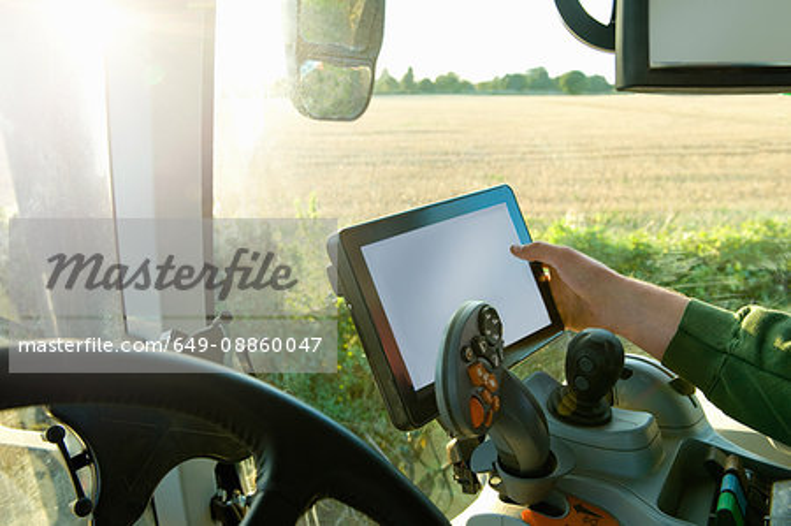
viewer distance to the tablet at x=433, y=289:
142.4 cm
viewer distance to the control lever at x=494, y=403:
121.7 cm
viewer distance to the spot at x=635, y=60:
142.6 cm
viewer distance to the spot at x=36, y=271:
165.8 cm
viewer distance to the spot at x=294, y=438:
100.2 cm
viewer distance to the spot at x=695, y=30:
145.1 cm
